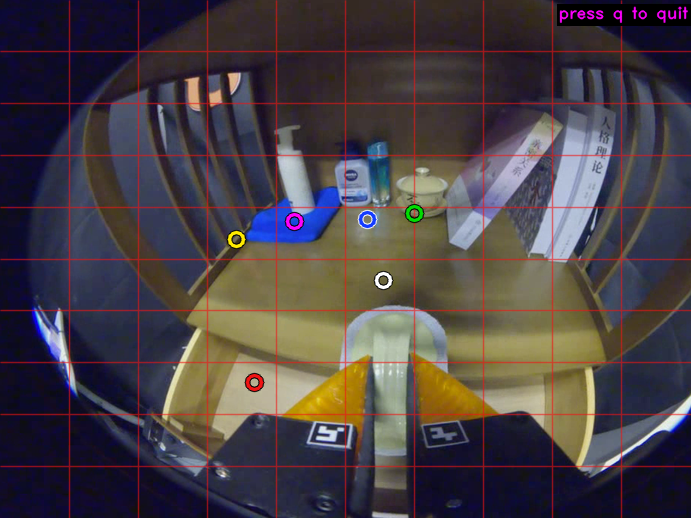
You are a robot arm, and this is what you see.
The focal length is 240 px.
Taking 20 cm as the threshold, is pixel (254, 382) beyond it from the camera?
Yes

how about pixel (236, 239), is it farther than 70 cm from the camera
No

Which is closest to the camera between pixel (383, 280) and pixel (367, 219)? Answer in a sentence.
Pixel (383, 280) is closest.

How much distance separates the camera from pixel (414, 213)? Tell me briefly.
Around 38.5 cm.

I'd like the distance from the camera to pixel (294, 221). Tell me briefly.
Approximately 39.7 cm.

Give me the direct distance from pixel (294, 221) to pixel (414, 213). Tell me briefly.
Close to 19.9 cm.

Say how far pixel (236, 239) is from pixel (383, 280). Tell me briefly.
Looks like 26.8 cm.

